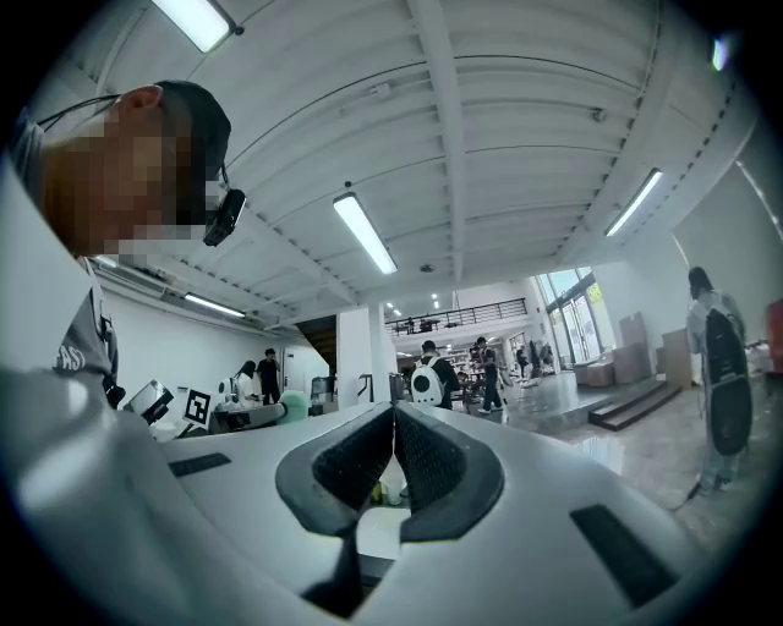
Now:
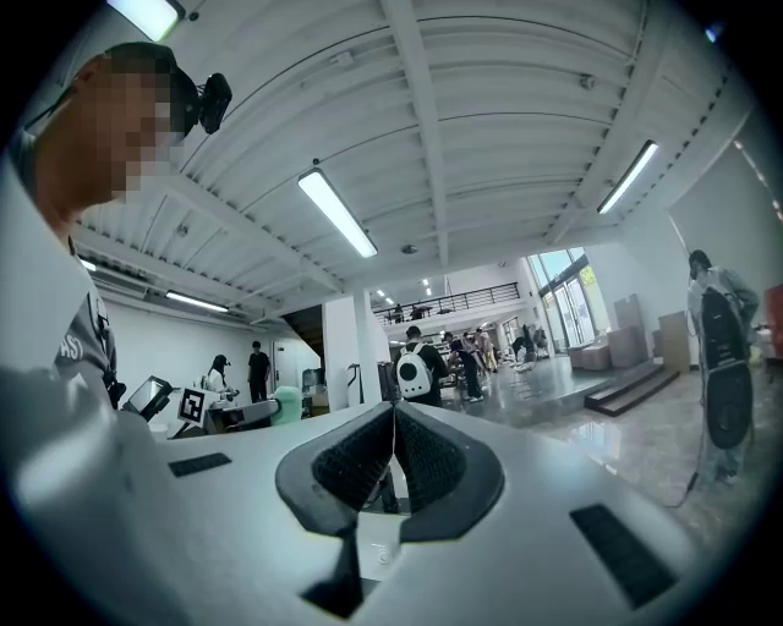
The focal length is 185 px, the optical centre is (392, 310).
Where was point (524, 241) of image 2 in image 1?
[534, 261]
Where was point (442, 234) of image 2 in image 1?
[458, 253]
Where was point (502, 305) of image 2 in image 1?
[509, 320]
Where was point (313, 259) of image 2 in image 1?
[334, 272]
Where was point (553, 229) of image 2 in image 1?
[562, 250]
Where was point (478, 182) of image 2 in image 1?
[495, 208]
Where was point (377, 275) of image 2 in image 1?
[393, 290]
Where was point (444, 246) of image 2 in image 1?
[459, 264]
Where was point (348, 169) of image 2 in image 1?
[377, 192]
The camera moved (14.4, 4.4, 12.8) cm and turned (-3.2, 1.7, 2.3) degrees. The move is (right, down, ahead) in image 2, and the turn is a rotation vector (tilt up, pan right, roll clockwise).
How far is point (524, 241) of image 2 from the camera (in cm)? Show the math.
Same point in image 1: (534, 261)
Lens distortion: too large to triangulate
Estimated depth: about 259.2 cm
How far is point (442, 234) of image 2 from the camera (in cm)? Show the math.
Same point in image 1: (458, 253)
Lens distortion: small
Corrected for the turn = (458, 253) rotated by (3.2, -1.7, -2.3) degrees = (451, 240)
Parallax in x = 451 - 442 = 9 px, too small to triangulate
Estimated depth: about 211.2 cm
